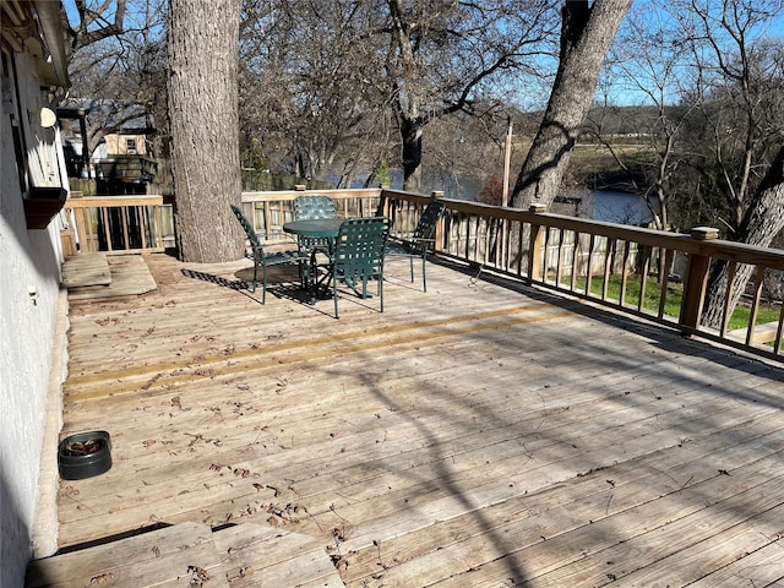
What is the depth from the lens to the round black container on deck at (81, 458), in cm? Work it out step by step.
Edge pixels: (57, 455), (112, 455)
True span parallel to the image plane ≈ 22.9 cm
Span in pixels = 112 - 57 = 55 px
Focal length ≈ 580 px
Depth = focal length · true span / span in pixels = 580 · 22.9 / 55 = 241.5 cm
